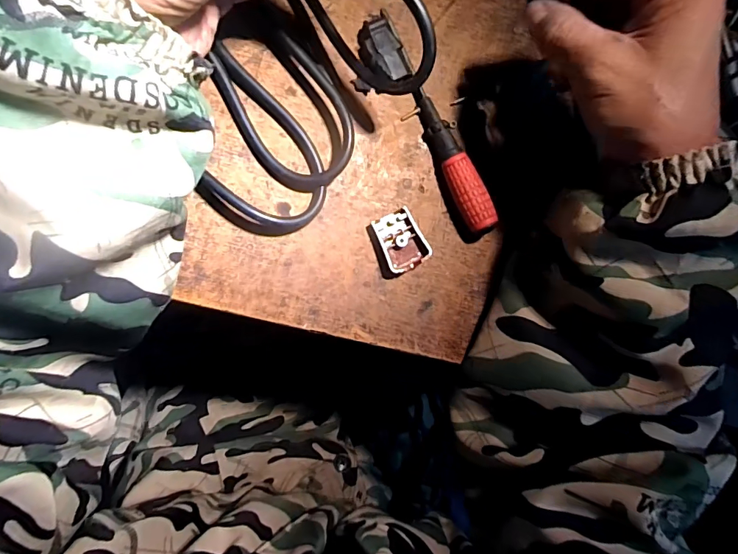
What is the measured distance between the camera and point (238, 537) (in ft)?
0.91

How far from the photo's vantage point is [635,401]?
0.849 feet

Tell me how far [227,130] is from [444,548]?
12.41 inches

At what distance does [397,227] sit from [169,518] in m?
0.26

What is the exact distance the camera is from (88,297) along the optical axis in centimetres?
22.3

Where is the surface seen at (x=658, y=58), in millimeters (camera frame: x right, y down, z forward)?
(139, -105, 212)

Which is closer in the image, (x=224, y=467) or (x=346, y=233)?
(x=346, y=233)

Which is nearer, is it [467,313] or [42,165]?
[42,165]

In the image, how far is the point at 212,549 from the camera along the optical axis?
26.8cm

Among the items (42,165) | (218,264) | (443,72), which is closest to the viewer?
(42,165)

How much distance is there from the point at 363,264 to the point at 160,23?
0.18m

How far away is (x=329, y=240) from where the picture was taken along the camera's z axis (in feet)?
1.00

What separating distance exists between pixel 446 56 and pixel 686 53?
158 mm

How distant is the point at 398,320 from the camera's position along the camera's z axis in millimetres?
316

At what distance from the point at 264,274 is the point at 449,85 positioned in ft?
0.63

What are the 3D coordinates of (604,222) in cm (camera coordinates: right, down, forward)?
(12.6, -2.9, 23.5)

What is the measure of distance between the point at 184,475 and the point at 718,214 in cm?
51.0

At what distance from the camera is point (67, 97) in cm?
18.3

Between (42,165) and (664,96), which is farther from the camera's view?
(664,96)

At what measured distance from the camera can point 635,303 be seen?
0.791ft

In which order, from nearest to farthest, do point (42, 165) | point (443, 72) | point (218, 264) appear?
point (42, 165)
point (218, 264)
point (443, 72)

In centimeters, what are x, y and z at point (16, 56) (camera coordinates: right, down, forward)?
(-13.2, -8.3, 16.7)

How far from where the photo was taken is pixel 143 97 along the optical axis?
191mm
